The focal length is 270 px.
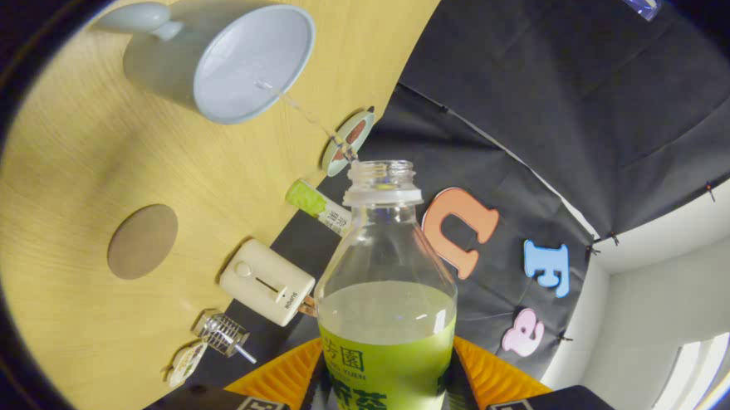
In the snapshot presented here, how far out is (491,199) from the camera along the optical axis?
95.6cm

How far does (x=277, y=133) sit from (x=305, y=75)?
0.140 metres

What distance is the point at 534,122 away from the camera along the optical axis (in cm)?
84.6

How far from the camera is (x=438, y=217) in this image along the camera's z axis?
2.898 ft

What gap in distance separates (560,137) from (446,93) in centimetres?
50.6

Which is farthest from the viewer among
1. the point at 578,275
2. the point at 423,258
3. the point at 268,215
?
the point at 578,275

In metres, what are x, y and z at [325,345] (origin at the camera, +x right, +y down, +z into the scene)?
(-0.018, 0.067, 0.097)

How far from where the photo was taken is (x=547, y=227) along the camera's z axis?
1005 mm

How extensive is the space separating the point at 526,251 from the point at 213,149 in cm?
111.6

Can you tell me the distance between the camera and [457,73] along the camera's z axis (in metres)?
0.843

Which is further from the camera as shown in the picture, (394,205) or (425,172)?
(425,172)

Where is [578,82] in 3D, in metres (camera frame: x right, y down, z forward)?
(0.712, -0.528, 0.600)

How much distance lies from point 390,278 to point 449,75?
1022 millimetres

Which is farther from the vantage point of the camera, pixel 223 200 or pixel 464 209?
pixel 464 209

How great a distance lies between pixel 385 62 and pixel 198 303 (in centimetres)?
85.0

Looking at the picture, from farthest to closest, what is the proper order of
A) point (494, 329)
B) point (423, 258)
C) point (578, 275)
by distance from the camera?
point (578, 275), point (494, 329), point (423, 258)

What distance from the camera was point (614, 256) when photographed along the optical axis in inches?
45.61

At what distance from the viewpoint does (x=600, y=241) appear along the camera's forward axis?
1104 mm

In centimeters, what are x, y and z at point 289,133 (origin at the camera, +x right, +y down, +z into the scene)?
(-15.4, -16.8, 50.9)

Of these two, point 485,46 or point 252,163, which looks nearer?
point 252,163

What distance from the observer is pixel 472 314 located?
0.819m

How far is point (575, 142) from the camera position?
79.8 cm

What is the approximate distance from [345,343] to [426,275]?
0.142 ft
